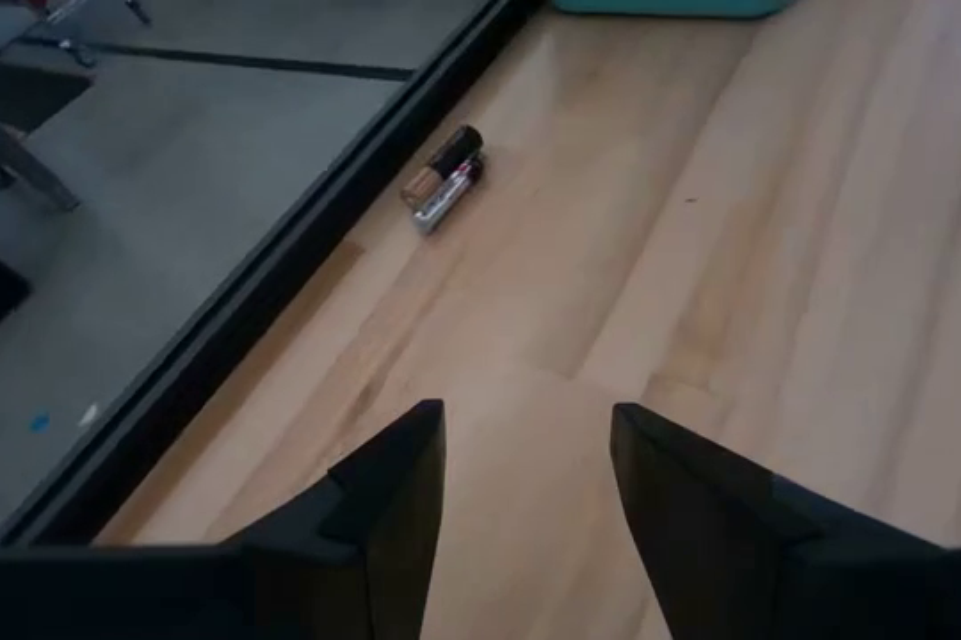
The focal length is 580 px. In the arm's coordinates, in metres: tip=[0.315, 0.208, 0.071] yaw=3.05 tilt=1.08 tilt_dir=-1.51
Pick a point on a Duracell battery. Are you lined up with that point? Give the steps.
Duracell battery: pixel (460, 148)
Spot straight below the gripper: (577, 553)
Gap right in the image ≈ -0.030 m
Gap up in the image ≈ 0.176 m
Image right, in the arm's axes = (cos(yaw), sin(yaw)) = (cos(3.05), sin(3.05)) = (-0.996, 0.091)
Image up, in the arm's axes = (-sin(yaw), cos(yaw)) = (-0.091, -0.996)
Move = gap right · image right + gap up · image up = -0.030 · (-0.996, 0.091) + 0.176 · (-0.091, -0.996) = (0.014, -0.178) m
Goal = tip + move = (0.315, 0.208) + (0.014, -0.178) = (0.329, 0.030) m
Length of the move = √(0.014² + (-0.178)²) = 0.179 m
Lined up (within 0.02 m)? 0.179 ≥ 0.02, so no
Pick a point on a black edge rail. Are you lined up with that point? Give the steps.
Black edge rail: pixel (72, 505)
Spot straight below the gripper: (577, 553)
Gap right in the image ≈ -0.173 m
Gap up in the image ≈ 0.025 m
Image right, in the arm's axes = (cos(yaw), sin(yaw)) = (cos(3.05), sin(3.05)) = (-0.996, 0.091)
Image up, in the arm's axes = (-sin(yaw), cos(yaw)) = (-0.091, -0.996)
Move = gap right · image right + gap up · image up = -0.173 · (-0.996, 0.091) + 0.025 · (-0.091, -0.996) = (0.170, -0.041) m
Goal = tip + move = (0.315, 0.208) + (0.170, -0.041) = (0.485, 0.167) m
Length of the move = √(0.170² + (-0.041)²) = 0.175 m
Lined up (within 0.02 m)? 0.175 ≥ 0.02, so no
